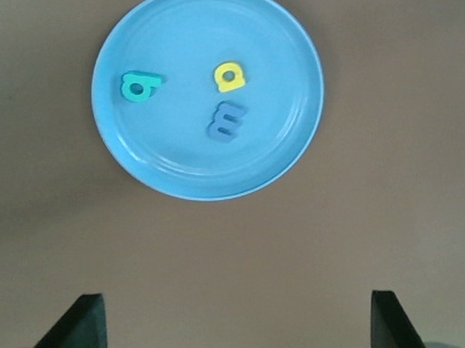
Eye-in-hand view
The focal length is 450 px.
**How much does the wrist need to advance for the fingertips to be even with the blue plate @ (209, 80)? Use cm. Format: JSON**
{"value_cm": 24.6}

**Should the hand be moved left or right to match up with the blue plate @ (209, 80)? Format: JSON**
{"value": "left"}

